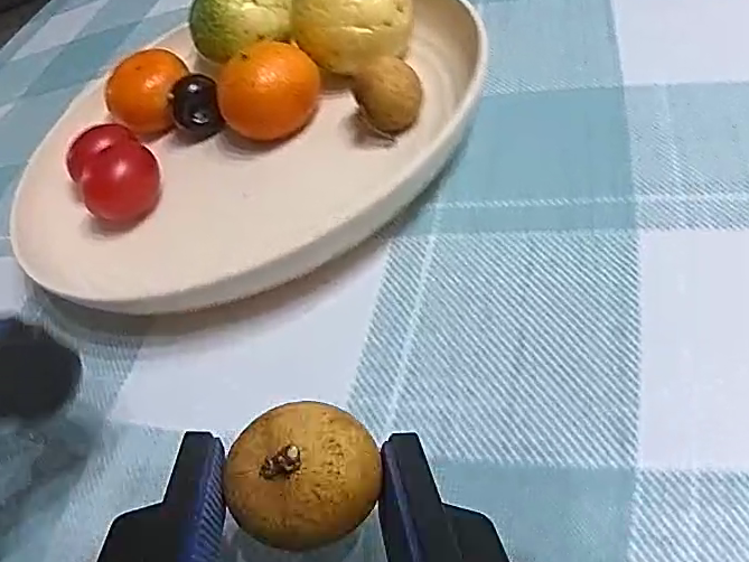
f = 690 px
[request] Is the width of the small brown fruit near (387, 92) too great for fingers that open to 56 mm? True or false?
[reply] False.
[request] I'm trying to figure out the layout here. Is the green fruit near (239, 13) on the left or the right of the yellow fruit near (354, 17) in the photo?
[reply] Left.
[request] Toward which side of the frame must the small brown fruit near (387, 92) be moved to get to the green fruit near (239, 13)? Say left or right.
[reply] Left.
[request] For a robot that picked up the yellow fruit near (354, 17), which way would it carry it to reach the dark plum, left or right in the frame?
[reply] Left.
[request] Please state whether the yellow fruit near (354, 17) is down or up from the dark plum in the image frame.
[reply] Up.
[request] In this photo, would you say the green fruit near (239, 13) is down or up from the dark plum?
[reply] Up.
